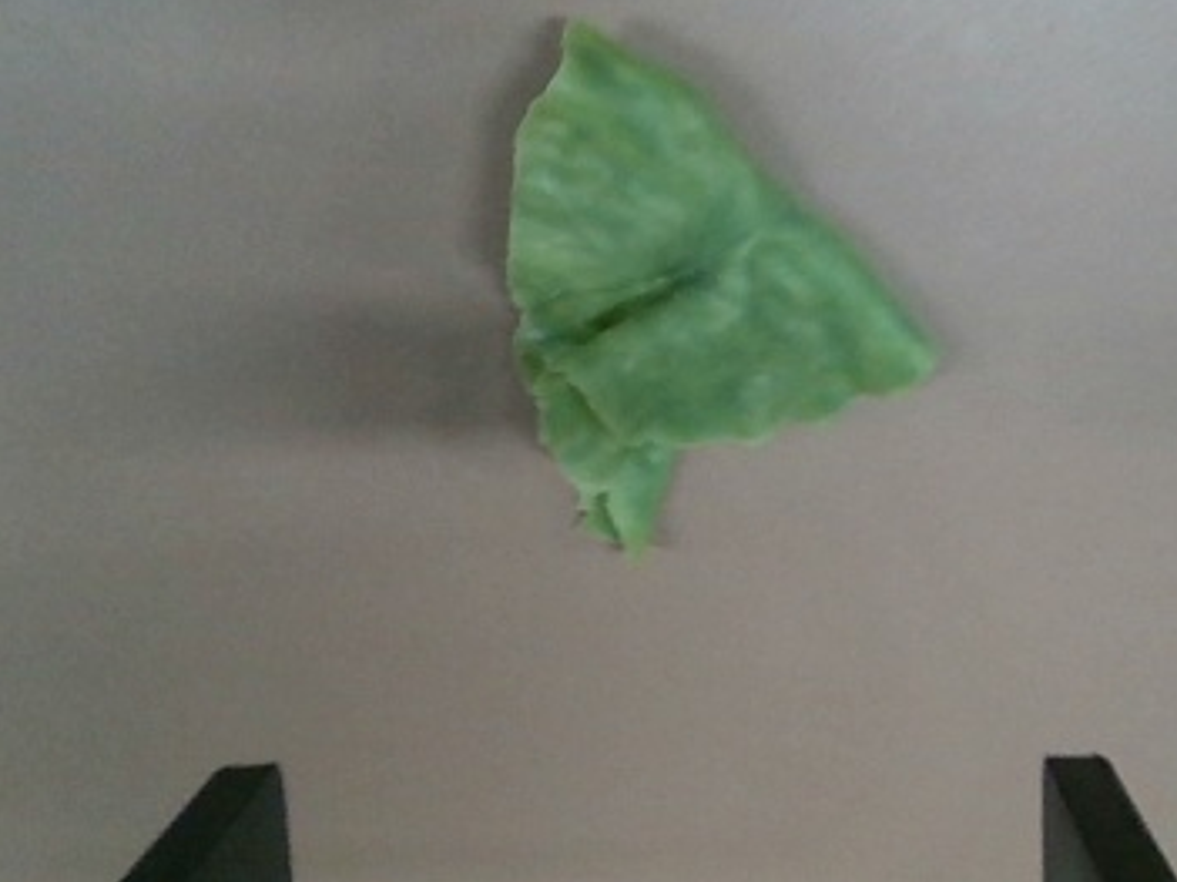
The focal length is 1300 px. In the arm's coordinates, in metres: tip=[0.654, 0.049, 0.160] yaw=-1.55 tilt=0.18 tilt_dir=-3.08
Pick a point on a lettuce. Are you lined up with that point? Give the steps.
Lettuce: at (682, 286)
Spot straight below the gripper: (697, 380)
Gap right in the image ≈ -0.003 m
Gap up in the image ≈ 0.023 m
Image right, in the arm's axes = (cos(yaw), sin(yaw)) = (cos(-1.55), sin(-1.55)) = (0.021, -1.000)
Image up, in the arm's axes = (-sin(yaw), cos(yaw)) = (1.000, 0.021)
Move = gap right × image right + gap up × image up = -0.003 × (0.021, -1.000) + 0.023 × (1.000, 0.021) = (0.023, 0.003) m
Goal = tip + move = (0.654, 0.049) + (0.023, 0.003) = (0.677, 0.052) m
Length of the move = √(0.023² + 0.003²) = 0.023 m
Lined up (within 0.02 m)? 0.023 ≥ 0.02, so no
